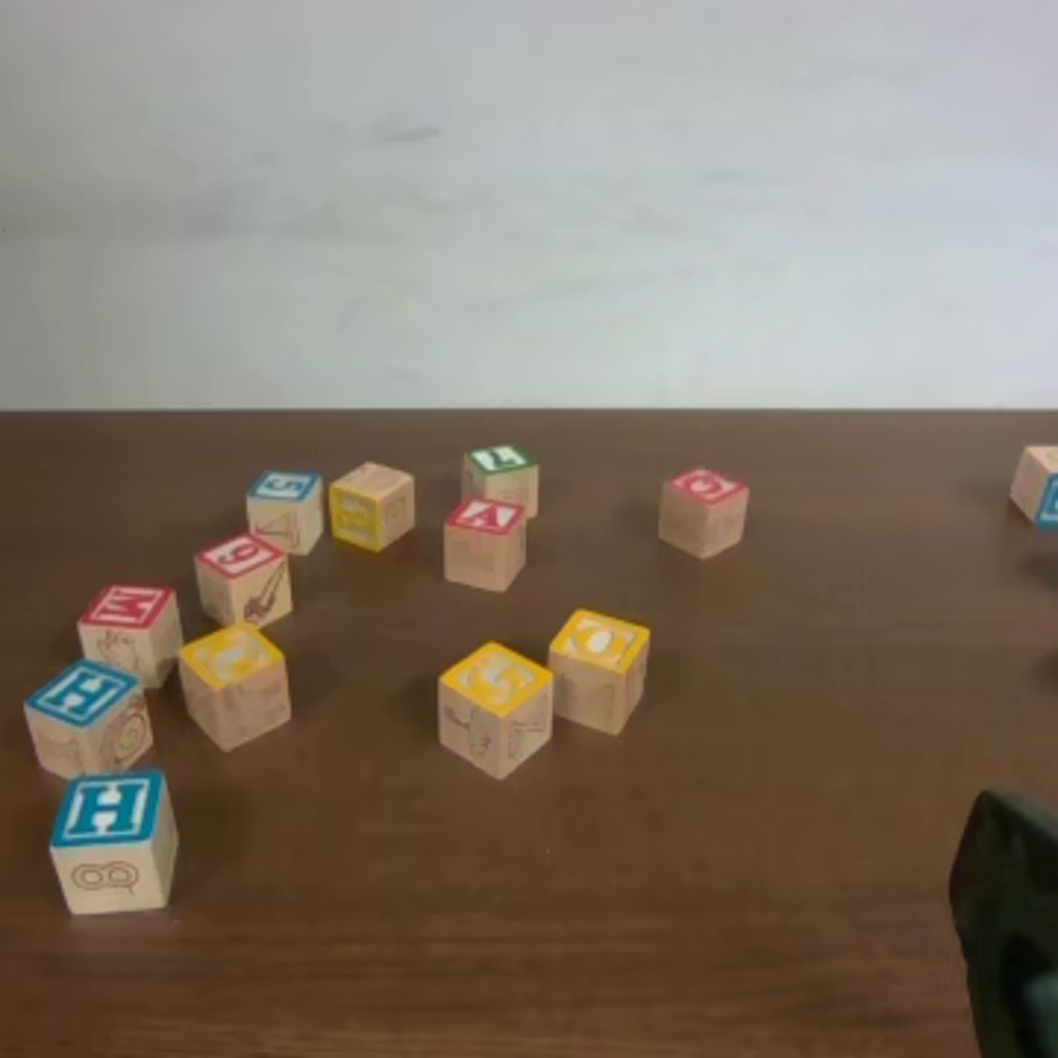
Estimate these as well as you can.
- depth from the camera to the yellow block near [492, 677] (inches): 13.4
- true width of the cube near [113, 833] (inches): 1.4
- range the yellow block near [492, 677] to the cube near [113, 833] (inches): 5.3
